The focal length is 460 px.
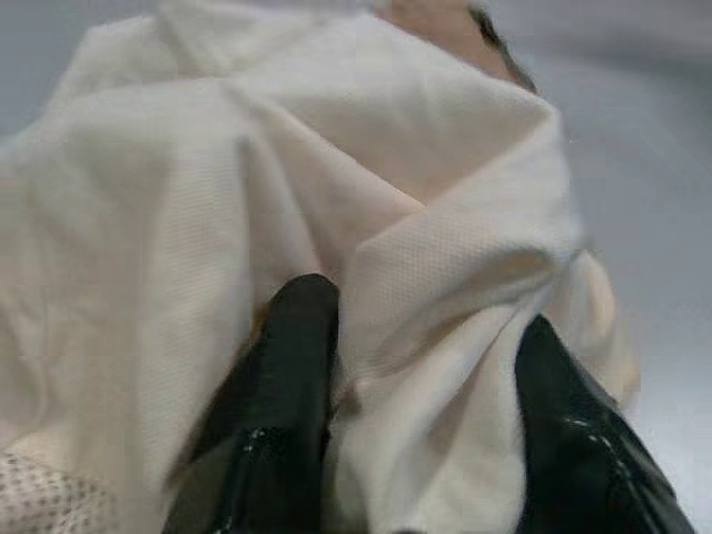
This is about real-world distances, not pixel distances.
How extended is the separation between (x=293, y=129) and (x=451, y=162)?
35 mm

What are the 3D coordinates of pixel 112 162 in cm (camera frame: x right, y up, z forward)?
(-4.8, 2.0, 8.5)

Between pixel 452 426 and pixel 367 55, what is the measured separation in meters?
0.087

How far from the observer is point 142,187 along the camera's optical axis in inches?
3.25

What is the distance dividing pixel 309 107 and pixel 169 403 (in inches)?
2.53

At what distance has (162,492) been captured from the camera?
0.214 feet

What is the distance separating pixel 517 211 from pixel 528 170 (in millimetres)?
15

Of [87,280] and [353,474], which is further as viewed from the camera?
[87,280]

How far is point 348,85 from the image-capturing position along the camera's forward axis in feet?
0.323

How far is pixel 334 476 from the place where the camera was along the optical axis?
0.064 meters

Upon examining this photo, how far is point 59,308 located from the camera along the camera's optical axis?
96 mm

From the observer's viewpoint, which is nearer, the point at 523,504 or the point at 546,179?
the point at 523,504

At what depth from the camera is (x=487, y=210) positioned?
0.070 metres

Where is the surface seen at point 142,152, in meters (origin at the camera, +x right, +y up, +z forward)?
(-0.040, 0.021, 0.082)

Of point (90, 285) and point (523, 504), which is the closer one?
point (523, 504)

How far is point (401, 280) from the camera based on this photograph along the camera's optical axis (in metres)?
0.068

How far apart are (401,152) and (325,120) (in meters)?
0.018

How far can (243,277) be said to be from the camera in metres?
0.077

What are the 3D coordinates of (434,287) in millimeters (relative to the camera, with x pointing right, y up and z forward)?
(11, -3, 66)

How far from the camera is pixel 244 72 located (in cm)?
10.7

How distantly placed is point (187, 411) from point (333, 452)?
2.3cm
